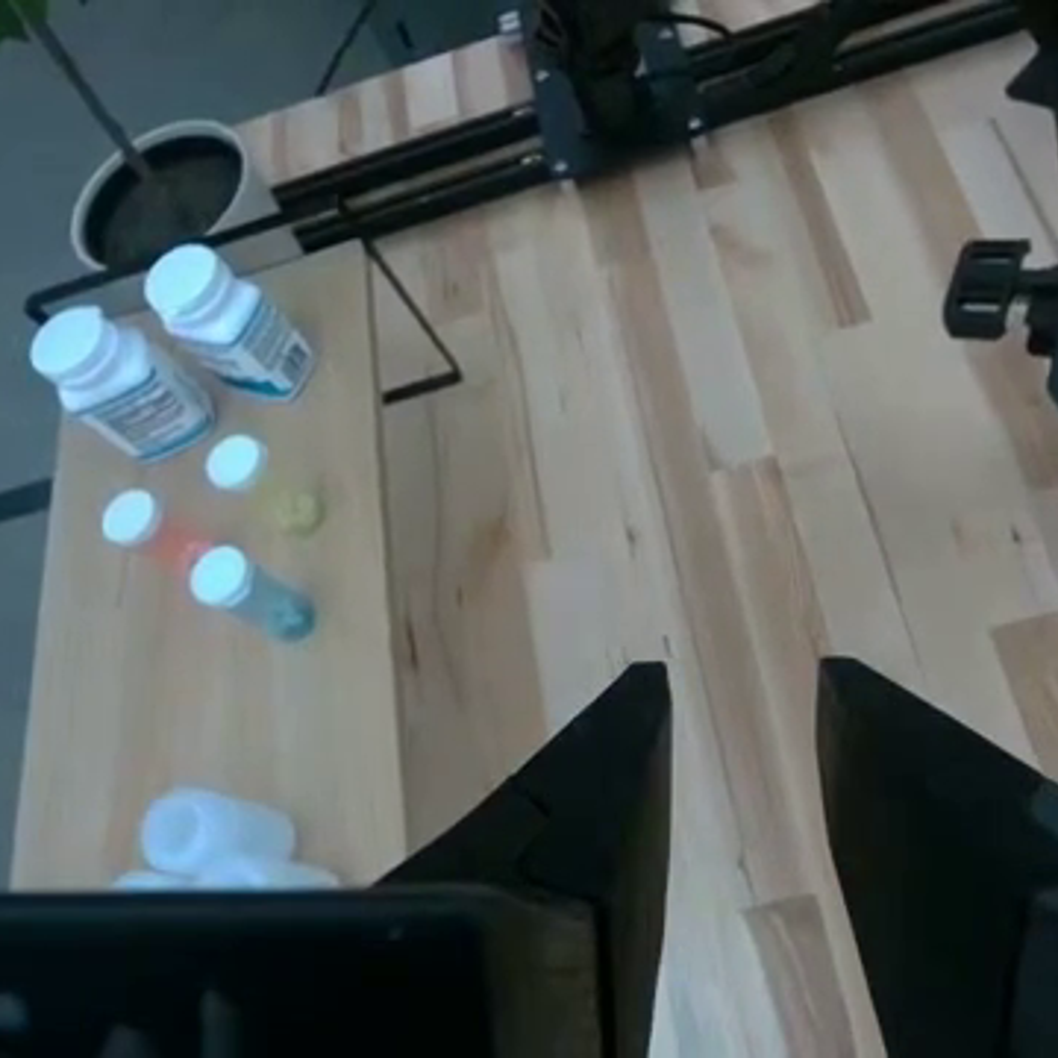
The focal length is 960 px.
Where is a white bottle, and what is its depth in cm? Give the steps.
Position in the image: (216, 310)
Edges: (201, 357), (259, 291)
Size in pixels = sqrt((259 - 201)^2 + (357 - 291)^2) = 88 px
Real size: about 4.4 cm
Depth = focal length * real size / size in pixels = 960 * 4.4 / 88 = 48.0 cm
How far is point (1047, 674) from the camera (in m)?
0.523
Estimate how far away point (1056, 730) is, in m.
0.511
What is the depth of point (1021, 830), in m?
0.066
